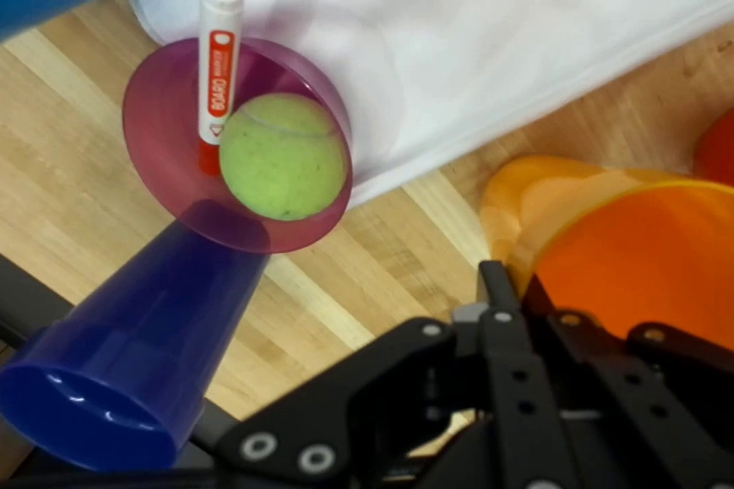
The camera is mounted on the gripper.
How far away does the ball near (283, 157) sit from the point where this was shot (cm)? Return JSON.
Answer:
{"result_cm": 22.7}
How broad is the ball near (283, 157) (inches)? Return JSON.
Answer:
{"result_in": 2.4}
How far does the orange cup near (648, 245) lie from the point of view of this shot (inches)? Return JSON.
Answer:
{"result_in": 8.2}
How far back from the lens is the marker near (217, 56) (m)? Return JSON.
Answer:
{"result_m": 0.205}
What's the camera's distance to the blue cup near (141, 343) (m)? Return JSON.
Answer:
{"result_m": 0.230}
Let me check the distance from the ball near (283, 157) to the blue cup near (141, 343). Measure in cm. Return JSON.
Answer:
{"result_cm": 10.9}
